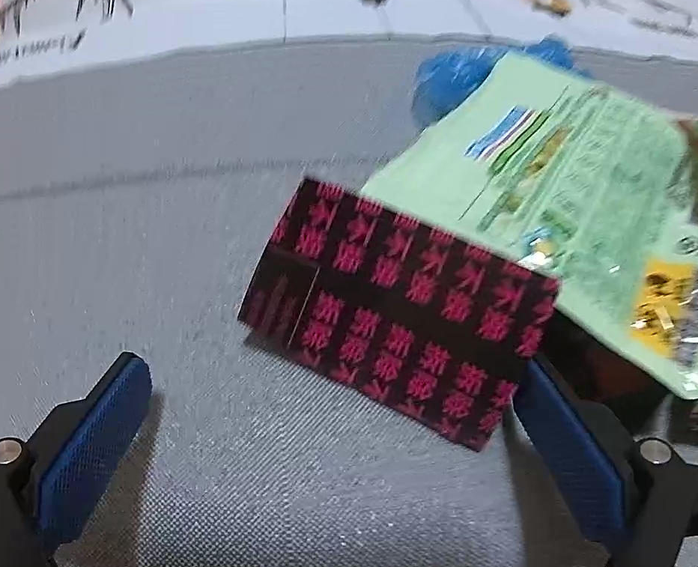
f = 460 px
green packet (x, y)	574,216
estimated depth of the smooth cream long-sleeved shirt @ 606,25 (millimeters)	smooth cream long-sleeved shirt not found
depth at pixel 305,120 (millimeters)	198
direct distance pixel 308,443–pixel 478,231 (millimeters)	71
